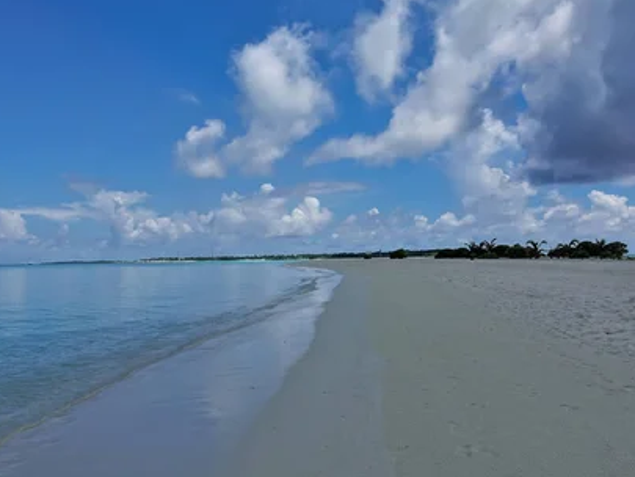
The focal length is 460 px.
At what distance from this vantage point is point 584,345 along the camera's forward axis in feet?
37.9

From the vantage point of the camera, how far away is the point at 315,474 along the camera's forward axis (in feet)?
16.6

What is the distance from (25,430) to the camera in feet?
22.7

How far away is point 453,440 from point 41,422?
6.49 meters

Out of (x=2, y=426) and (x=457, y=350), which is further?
(x=457, y=350)

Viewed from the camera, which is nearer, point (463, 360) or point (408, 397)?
point (408, 397)

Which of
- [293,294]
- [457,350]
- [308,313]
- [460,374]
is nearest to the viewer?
[460,374]

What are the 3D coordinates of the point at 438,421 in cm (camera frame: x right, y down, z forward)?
(167, 257, 661)

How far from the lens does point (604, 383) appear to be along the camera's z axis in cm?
839

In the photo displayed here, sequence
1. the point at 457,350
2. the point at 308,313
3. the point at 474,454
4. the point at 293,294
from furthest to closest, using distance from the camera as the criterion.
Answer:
the point at 293,294 > the point at 308,313 > the point at 457,350 > the point at 474,454

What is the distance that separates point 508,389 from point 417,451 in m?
3.21

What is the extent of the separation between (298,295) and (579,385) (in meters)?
24.2

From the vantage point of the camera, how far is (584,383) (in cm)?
840

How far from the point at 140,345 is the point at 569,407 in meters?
12.0

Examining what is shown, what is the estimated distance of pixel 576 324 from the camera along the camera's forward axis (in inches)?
578

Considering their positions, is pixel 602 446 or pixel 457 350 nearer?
pixel 602 446

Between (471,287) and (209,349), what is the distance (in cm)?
2095

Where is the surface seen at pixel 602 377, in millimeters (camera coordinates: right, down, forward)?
(5112, 2523, 8789)

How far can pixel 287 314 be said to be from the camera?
825 inches

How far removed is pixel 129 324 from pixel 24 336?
4.12 metres

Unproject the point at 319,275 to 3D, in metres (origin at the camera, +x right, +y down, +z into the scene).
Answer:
(0.01, 5.38, 66.38)

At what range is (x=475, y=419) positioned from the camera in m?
6.65

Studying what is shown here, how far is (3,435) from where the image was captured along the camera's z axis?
6.75 m
